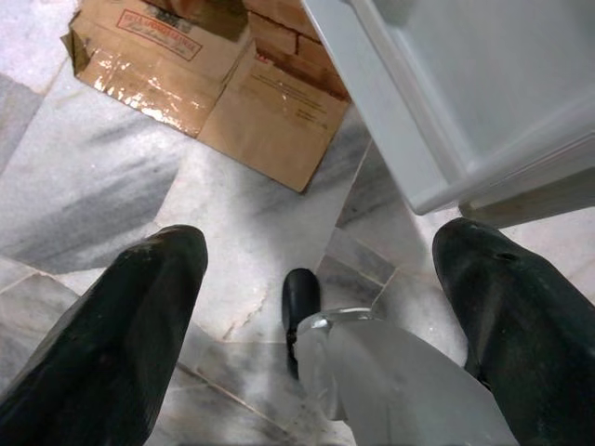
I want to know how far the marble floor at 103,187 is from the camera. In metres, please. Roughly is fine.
0.69m.
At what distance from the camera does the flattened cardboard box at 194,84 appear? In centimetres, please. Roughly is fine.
71cm.
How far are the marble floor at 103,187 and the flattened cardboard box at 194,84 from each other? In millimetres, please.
256mm.
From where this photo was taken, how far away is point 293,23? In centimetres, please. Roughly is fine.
57cm.
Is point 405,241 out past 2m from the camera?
No.
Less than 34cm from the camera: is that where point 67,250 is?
No.
